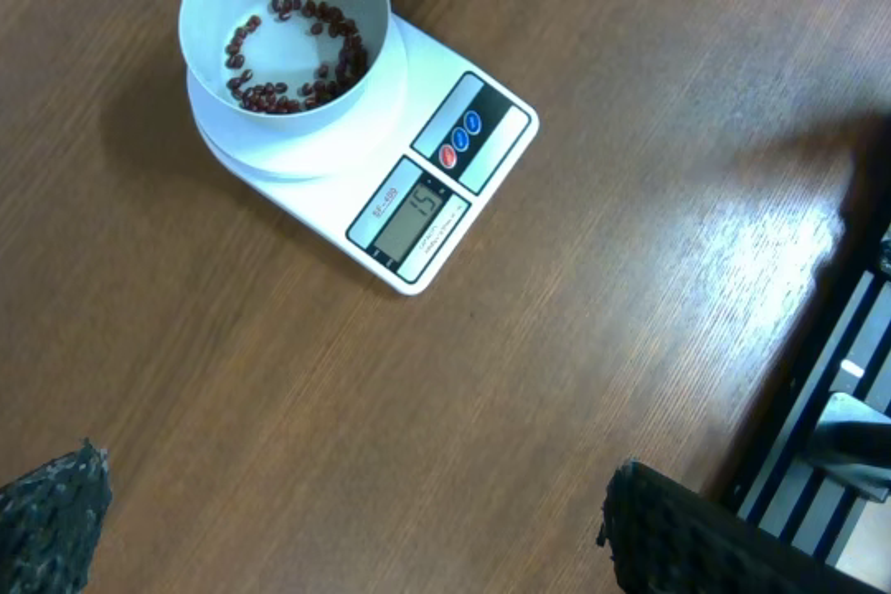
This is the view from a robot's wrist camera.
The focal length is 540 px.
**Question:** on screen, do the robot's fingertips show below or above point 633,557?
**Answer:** above

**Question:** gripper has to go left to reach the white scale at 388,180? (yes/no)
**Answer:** no

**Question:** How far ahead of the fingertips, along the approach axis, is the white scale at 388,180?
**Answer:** around 0.276 meters

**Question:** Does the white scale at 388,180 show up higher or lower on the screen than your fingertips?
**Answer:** higher

